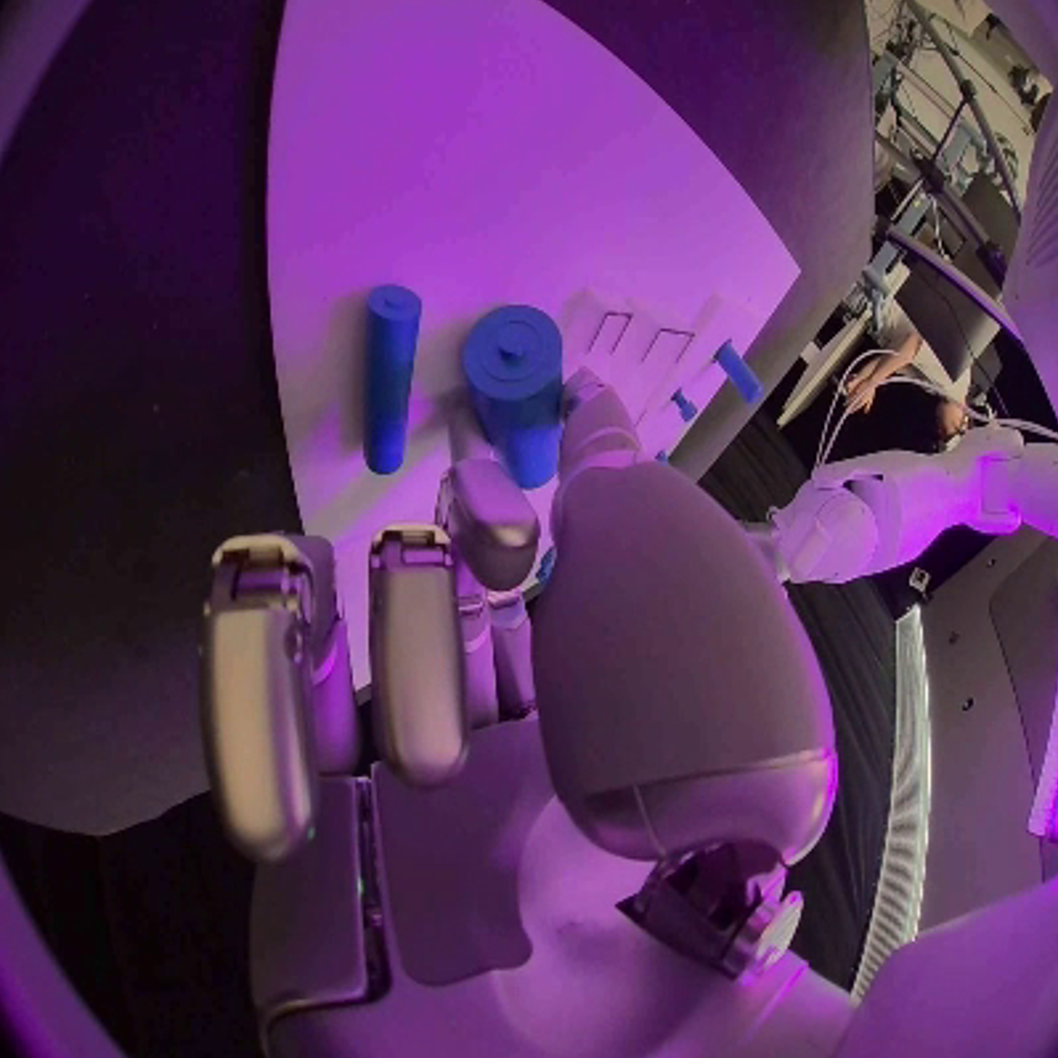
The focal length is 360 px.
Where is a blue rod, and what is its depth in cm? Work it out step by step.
Location: (391, 375)
Edges: (385, 473), (394, 288)
Size in pixels = sqrt((394 - 385)^2 + (473 - 288)^2) = 185 px
Actual size ≈ 4.8 cm
Depth = focal length * actual size / size in pixels = 360 * 4.8 / 185 = 9.3 cm
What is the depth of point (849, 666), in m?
1.485
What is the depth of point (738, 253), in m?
0.180
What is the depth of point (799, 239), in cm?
22.0
